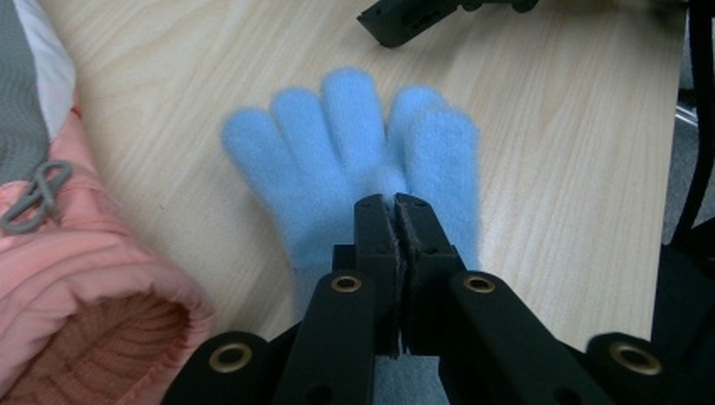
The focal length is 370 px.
**Question:** Which one is more distant from the lens: the spot at (243, 39) or the fluffy blue glove at (354, 161)? Tell me briefly.
**Answer:** I'd go with the spot at (243, 39).

**Question:** What is the true 3D distance from the spot at (211, 235) to the fluffy blue glove at (354, 161)? A rough figure will do. Tell me briefly.
**Answer:** Roughly 6 cm in a straight line.

**Question:** The spot at (488, 117) and the spot at (284, 176): which one is nearer to the camera? Tell me briefly.
**Answer:** The spot at (284, 176), by the look of it.

